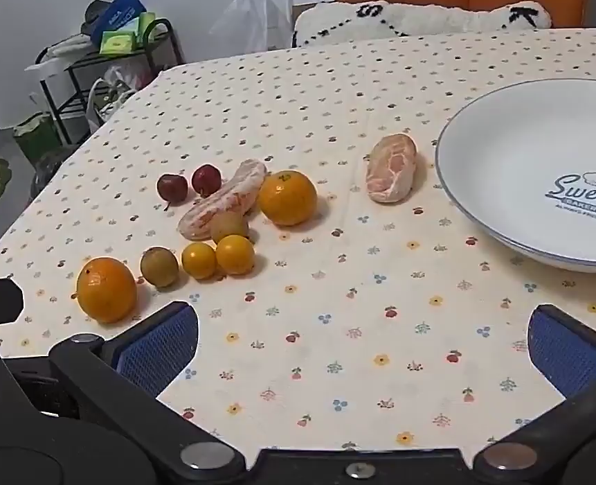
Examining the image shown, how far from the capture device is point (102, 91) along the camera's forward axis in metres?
1.854

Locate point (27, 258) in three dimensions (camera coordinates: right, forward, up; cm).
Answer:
(-23.4, 40.4, -1.9)

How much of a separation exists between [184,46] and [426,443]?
202.4 centimetres

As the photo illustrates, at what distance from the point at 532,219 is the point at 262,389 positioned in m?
0.191

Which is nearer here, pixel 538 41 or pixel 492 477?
pixel 492 477

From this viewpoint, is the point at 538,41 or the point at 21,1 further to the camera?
the point at 21,1

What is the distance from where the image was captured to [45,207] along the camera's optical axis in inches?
18.18

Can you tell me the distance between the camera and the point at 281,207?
1.130 ft

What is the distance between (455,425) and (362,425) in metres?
0.044

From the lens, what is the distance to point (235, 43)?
165.3 cm

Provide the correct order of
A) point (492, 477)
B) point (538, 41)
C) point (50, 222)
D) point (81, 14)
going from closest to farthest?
point (492, 477), point (50, 222), point (538, 41), point (81, 14)

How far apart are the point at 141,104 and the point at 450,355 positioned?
49.0 cm

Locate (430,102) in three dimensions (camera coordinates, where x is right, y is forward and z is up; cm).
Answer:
(11.9, 44.5, 12.6)

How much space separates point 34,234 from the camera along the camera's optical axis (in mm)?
432

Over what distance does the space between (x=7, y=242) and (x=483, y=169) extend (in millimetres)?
415

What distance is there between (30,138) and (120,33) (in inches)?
25.03

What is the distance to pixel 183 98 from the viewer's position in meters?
0.579

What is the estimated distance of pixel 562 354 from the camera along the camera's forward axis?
0.106 meters

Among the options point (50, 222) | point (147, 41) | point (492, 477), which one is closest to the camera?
point (492, 477)

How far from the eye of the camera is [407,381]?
0.808 ft

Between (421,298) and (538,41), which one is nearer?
(421,298)

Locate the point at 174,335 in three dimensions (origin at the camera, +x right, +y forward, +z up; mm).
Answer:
(-31, 125, -23)

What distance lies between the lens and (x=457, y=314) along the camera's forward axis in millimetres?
268
